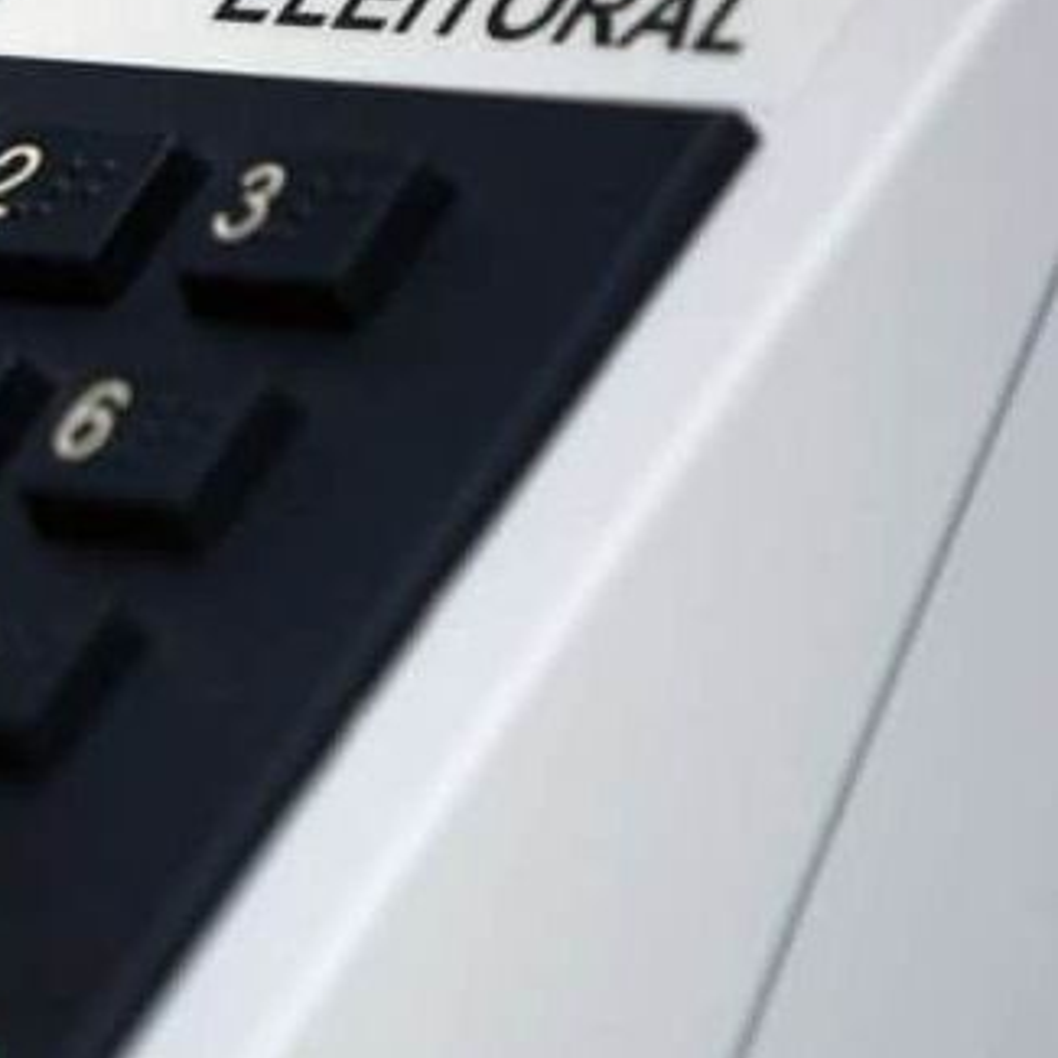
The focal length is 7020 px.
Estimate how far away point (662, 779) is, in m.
0.468
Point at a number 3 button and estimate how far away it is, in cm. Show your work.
Pixel: (310, 236)
Edge pixels: (183, 275), (447, 193)
Span in pixels = sqrt((447 - 183)^2 + (275 - 193)^2) = 276 px
Physical span: about 1.9 cm
Distance from the camera = focal length * physical span / span in pixels = 7020 * 1.9 / 276 = 48.3 cm
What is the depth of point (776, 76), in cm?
48.7
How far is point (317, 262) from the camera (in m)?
0.475
